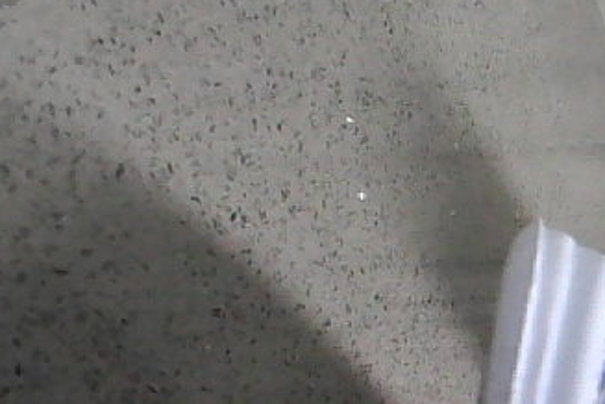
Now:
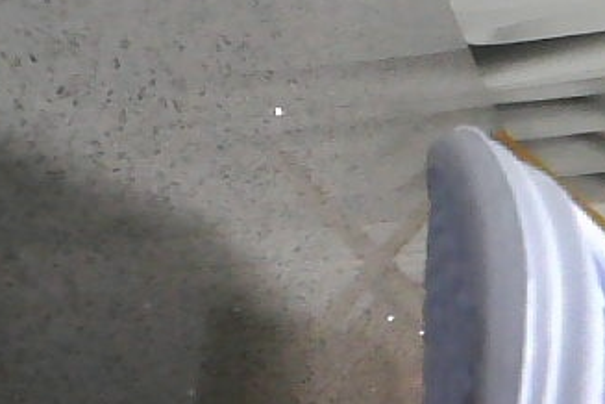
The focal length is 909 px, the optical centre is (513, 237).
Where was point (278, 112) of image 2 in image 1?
hidden
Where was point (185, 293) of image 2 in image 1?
out of view
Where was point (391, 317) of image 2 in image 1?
out of view
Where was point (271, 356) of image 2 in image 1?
out of view
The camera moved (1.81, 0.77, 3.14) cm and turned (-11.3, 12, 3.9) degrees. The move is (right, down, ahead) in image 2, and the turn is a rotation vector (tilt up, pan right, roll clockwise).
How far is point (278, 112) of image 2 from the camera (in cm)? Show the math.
In image 1: hidden, so can't triangulate
Depth ≈ 41.9 cm
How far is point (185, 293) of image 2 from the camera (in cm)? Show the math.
In image 1: out of view, so can't triangulate
Depth ≈ 32.9 cm
